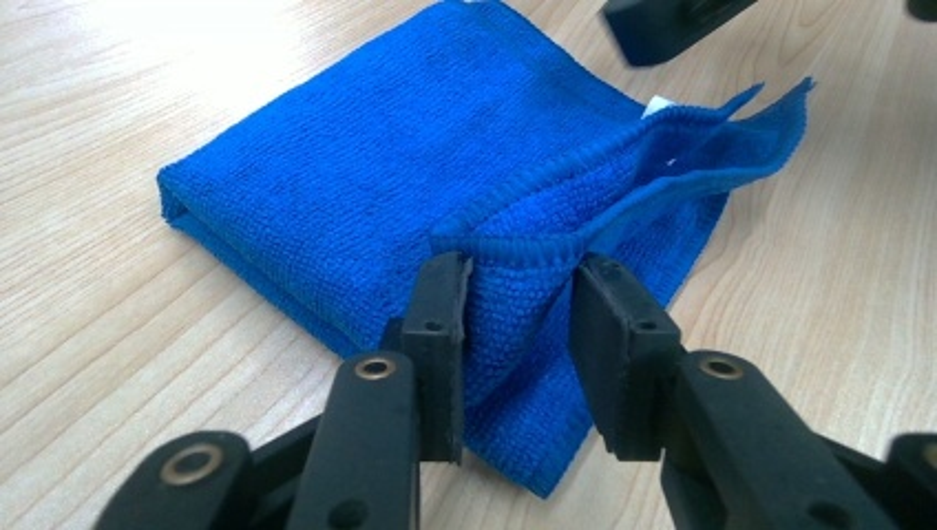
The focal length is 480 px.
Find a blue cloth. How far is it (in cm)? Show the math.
Location: (454, 144)
Endpoints: (345, 57), (673, 290)
Size in pixels = √((673 − 345)² + (290 − 57)²) = 402 px
Physical size ≈ 13.8 cm
Distance from the camera = focal length × physical size ÷ size in pixels = 480 × 13.8 ÷ 402 = 16.5 cm
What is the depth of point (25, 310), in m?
0.131
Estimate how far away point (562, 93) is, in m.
0.190
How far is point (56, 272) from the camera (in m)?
0.138
